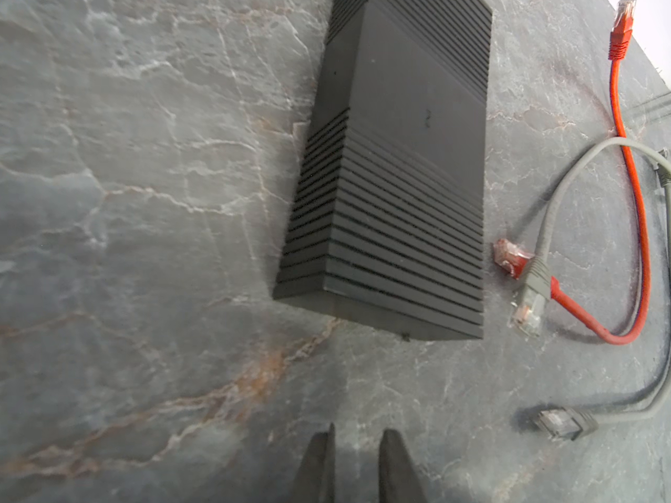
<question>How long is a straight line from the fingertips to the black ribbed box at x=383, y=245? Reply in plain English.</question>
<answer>Close to 5.4cm.</answer>
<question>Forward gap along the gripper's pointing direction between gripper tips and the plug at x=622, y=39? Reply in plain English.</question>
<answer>That'd be 27.9cm.</answer>
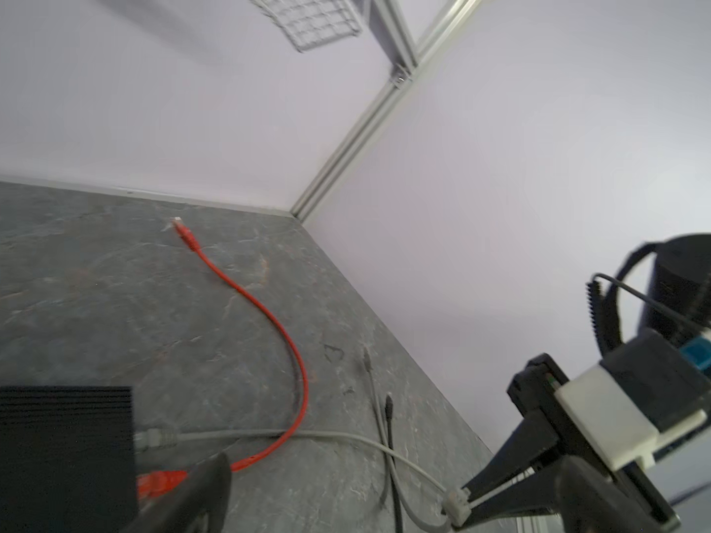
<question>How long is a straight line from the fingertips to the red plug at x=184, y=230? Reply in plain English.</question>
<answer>Close to 43.9cm.</answer>
